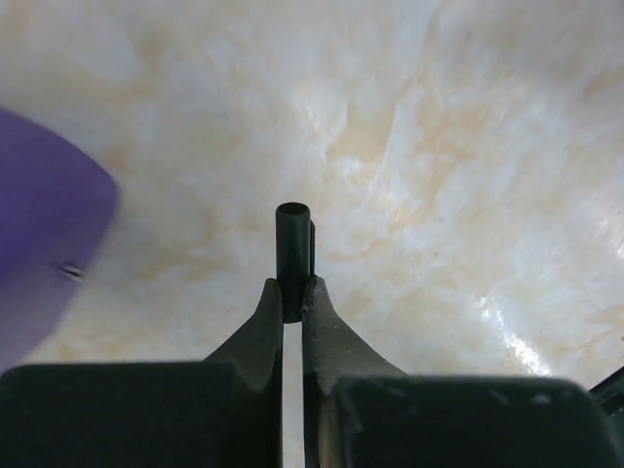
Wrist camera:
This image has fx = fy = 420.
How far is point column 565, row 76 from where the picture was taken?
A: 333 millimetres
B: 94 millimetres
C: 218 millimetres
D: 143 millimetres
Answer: C
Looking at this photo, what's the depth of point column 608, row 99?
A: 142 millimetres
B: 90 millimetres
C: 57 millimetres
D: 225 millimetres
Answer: D
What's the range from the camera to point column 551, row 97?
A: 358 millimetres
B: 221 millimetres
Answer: B
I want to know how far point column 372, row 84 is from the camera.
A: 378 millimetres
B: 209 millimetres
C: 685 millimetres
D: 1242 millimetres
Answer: B
